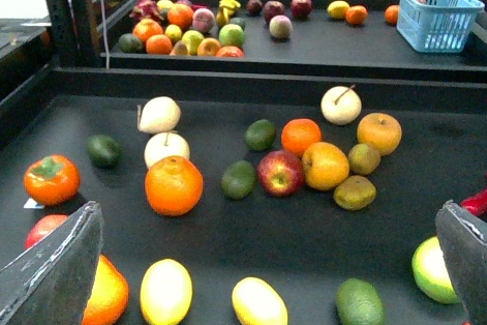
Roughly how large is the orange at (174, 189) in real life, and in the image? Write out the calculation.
Actual size ≈ 10.0 cm
Edges: (174, 155), (174, 215)
Size in the image = 215 − 155 = 60 px
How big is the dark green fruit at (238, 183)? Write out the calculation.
Actual size ≈ 7.0 cm
Edges: (238, 160), (238, 198)
Size in the image = 198 − 160 = 38 px
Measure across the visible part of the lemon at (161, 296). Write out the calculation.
Actual size ≈ 6.6 cm
Edges: (140, 296), (191, 296)
Size in the image = 191 − 140 = 51 px
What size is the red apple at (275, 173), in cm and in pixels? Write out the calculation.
Actual size ≈ 8.2 cm
Edges: (258, 178), (302, 167)
Size in the image = √((302 − 258)² + (178 − 167)²) = 45 px
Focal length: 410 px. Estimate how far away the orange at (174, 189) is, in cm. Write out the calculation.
Depth = focal length × actual size / size in the image = 410 × 10.0 / 60 = 68.3 cm
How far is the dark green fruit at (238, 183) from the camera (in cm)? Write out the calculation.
Depth = focal length × actual size / size in the image = 410 × 7.0 / 38 = 75.5 cm
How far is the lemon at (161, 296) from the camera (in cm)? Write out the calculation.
Depth = focal length × actual size / size in the image = 410 × 6.6 / 51 = 53.1 cm
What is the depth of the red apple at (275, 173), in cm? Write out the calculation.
Depth = focal length × actual size / size in the image = 410 × 8.2 / 45 = 74.7 cm
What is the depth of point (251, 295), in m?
0.520
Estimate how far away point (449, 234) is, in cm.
9.7
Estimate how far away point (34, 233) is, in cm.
58.3
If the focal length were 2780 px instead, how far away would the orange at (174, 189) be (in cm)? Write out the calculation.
Depth = focal length × actual size / size in the image = 2780 × 10.0 / 60 = 463.3 cm
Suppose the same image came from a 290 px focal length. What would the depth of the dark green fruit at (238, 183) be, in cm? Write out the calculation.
Depth = focal length × actual size / size in the image = 290 × 7.0 / 38 = 53.4 cm
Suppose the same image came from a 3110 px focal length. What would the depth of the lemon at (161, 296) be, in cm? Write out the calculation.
Depth = focal length × actual size / size in the image = 3110 × 6.6 / 51 = 402.5 cm
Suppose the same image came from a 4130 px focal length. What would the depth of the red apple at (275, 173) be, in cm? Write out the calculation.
Depth = focal length × actual size / size in the image = 4130 × 8.2 / 45 = 752.6 cm
